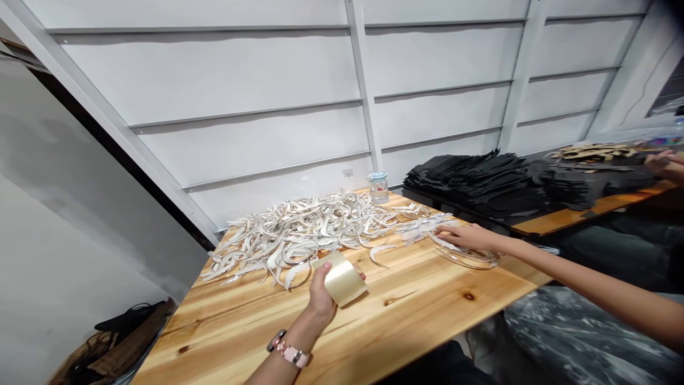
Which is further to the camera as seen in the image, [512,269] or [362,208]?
[362,208]

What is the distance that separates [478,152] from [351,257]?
1.230 m

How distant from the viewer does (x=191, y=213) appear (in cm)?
70.2

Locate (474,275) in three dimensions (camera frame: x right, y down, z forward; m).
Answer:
(0.261, 0.220, 0.338)

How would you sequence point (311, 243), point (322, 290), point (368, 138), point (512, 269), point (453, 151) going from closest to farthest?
point (322, 290) → point (512, 269) → point (311, 243) → point (368, 138) → point (453, 151)

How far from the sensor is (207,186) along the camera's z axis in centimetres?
73.3

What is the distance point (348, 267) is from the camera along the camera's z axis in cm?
29.8

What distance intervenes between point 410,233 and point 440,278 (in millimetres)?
164

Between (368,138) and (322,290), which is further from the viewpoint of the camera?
(368,138)

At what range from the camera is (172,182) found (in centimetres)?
65.9

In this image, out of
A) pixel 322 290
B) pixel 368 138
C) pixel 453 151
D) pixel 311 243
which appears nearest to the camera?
pixel 322 290

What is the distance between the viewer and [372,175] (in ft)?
2.210

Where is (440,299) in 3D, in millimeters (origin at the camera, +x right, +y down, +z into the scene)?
(175, 256, 303)

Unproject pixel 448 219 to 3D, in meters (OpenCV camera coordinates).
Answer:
(0.333, 0.111, 0.536)

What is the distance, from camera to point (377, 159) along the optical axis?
87.1 centimetres

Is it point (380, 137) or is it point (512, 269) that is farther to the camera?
point (380, 137)

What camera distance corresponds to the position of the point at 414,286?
332 millimetres

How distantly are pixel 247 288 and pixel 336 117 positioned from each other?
33.61 inches

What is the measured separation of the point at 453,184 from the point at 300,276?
2.216ft

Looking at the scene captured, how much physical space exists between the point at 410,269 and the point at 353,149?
2.341 ft

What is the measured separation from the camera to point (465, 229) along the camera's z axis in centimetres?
39.0

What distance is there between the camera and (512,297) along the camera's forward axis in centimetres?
28.6

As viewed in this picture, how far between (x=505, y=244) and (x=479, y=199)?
30.8 centimetres
